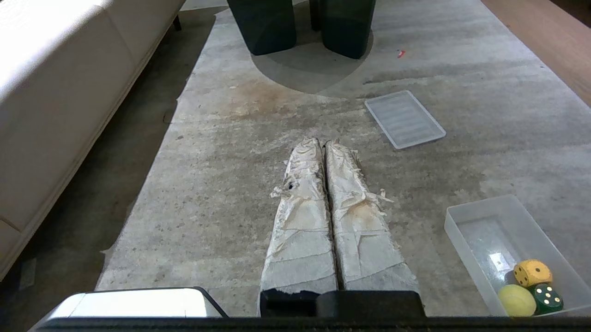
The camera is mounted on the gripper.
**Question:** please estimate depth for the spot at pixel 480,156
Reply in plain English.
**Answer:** The camera is separated from the spot at pixel 480,156 by 92 centimetres.

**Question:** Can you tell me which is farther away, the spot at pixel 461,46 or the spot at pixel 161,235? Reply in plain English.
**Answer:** Of the spot at pixel 461,46 and the spot at pixel 161,235, the more remote from the camera is the spot at pixel 461,46.

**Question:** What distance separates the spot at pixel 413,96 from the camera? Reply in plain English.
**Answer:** Looking through the camera, the spot at pixel 413,96 is about 114 centimetres away.

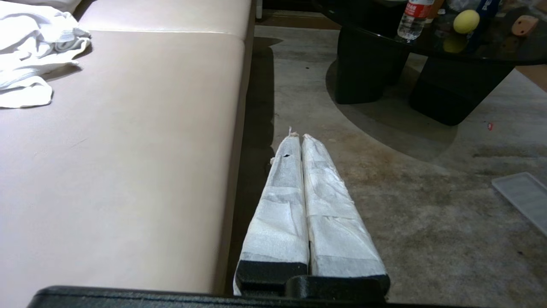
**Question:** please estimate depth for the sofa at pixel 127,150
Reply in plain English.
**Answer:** The camera is separated from the sofa at pixel 127,150 by 43 centimetres.

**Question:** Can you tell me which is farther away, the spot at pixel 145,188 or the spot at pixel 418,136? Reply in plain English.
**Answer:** Of the spot at pixel 145,188 and the spot at pixel 418,136, the more remote from the camera is the spot at pixel 418,136.

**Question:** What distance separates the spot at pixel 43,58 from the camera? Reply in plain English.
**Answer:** Looking through the camera, the spot at pixel 43,58 is about 57 centimetres away.

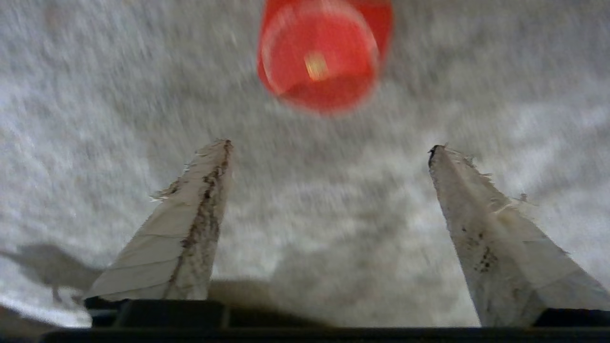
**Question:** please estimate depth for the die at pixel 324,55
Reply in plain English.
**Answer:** The camera is separated from the die at pixel 324,55 by 12 centimetres.

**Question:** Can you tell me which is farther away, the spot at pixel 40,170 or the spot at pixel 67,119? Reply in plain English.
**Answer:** Of the spot at pixel 40,170 and the spot at pixel 67,119, the more remote from the camera is the spot at pixel 40,170.

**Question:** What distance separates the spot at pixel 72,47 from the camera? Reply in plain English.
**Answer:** Looking through the camera, the spot at pixel 72,47 is about 19 centimetres away.

